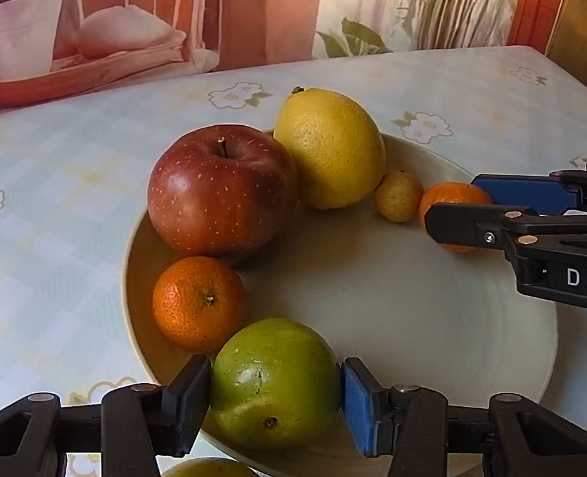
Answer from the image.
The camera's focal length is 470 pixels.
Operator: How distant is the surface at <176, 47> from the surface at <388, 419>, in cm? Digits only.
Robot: 39.7
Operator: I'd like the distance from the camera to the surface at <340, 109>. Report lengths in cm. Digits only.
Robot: 20.8
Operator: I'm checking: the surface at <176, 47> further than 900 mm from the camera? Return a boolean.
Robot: False
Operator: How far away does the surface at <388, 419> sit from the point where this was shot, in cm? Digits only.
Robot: 9.9
